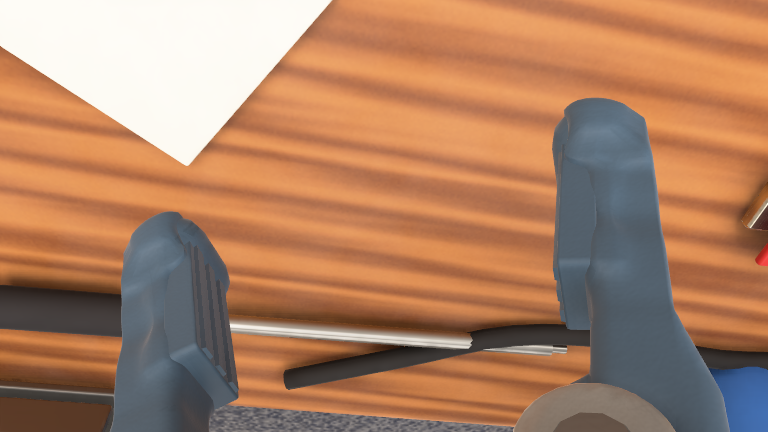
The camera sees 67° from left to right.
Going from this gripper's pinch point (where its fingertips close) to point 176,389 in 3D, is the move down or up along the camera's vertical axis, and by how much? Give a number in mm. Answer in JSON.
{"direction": "down", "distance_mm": 31}

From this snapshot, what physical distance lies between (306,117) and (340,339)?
131 mm

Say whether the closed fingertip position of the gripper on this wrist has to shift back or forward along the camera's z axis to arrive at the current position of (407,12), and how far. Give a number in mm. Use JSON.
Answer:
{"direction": "forward", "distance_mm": 102}

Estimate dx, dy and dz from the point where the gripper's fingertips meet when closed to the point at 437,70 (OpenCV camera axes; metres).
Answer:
(0.024, -0.056, 0.117)

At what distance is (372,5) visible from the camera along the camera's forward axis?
0.22m

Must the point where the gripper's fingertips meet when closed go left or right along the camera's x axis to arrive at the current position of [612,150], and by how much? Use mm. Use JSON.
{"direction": "right", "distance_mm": 40}

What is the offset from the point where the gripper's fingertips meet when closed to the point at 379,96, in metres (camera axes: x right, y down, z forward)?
(0.000, -0.047, 0.123)

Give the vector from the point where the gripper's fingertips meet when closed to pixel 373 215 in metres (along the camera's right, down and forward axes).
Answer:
(-0.004, 0.004, 0.162)

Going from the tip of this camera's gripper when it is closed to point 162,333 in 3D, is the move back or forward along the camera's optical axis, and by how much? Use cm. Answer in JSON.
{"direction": "back", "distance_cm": 2.6}

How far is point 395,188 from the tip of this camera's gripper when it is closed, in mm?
153

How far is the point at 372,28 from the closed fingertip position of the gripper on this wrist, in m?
0.13

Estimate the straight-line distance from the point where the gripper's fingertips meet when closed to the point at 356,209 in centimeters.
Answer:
15.9

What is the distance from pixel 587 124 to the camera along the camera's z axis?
10.1 cm

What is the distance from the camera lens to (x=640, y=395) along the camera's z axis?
0.07 m

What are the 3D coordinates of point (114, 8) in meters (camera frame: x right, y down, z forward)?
(-0.101, -0.077, 0.217)

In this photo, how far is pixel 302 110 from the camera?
0.25 m

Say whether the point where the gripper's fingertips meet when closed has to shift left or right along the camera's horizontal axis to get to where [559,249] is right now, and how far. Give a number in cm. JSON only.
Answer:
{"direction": "right", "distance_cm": 2.7}

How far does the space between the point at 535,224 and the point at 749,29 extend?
0.399 ft

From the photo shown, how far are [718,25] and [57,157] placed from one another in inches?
11.22

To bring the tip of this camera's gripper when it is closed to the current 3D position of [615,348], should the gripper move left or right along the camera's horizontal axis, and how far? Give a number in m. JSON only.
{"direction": "right", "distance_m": 0.030}
